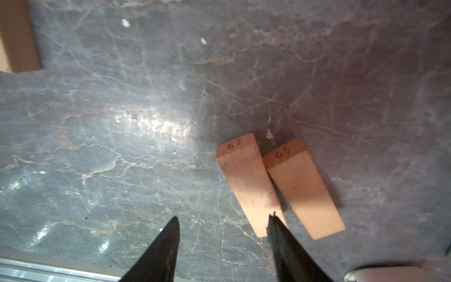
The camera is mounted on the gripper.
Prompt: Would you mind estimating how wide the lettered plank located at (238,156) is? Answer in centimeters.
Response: Approx. 2.5 cm

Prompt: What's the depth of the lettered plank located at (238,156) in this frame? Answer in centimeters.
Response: Approx. 9.2 cm

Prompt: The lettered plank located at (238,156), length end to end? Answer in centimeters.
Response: Approx. 6.6 cm

